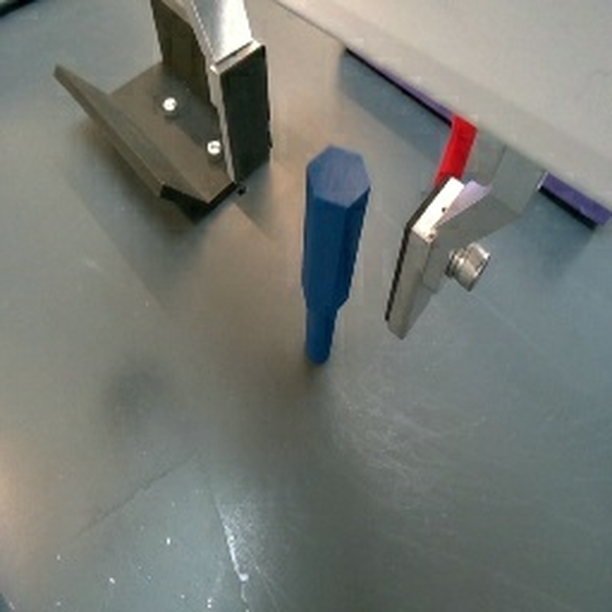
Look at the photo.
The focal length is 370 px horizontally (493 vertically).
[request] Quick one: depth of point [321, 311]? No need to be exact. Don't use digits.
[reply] Seventeen centimetres
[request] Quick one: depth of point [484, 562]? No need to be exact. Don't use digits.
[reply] Seventeen centimetres
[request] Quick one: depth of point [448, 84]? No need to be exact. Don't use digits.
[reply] Seven centimetres
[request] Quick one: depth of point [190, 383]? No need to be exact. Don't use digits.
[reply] Twenty centimetres
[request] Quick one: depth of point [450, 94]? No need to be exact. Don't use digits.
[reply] Seven centimetres
